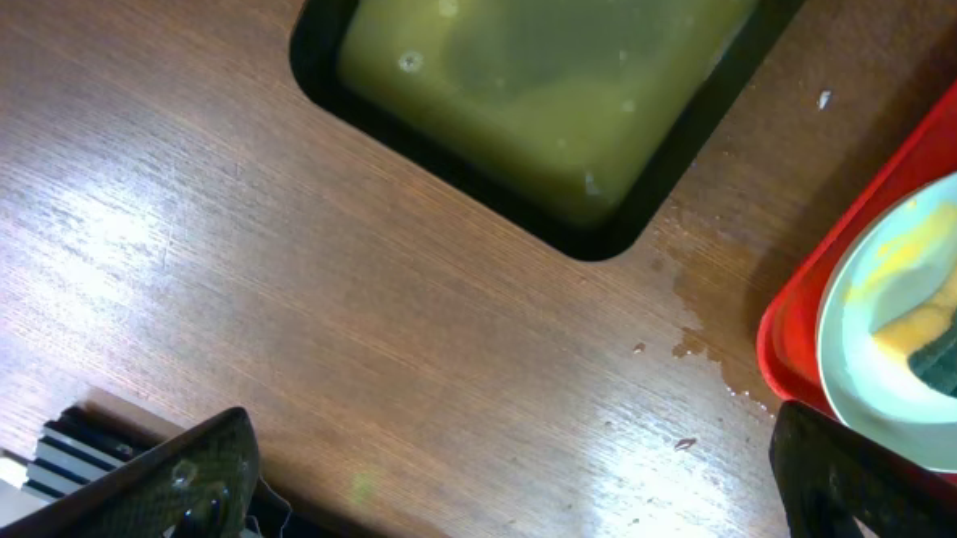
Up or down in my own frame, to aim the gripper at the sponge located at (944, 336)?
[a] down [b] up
a

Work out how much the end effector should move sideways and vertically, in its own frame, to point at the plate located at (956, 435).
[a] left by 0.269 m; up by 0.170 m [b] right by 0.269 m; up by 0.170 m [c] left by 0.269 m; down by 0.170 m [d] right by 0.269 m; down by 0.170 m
d

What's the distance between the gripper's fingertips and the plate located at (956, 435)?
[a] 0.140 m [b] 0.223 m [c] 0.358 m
c

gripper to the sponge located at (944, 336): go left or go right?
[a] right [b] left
a

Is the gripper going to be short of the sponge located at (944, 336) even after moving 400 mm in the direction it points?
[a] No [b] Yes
a

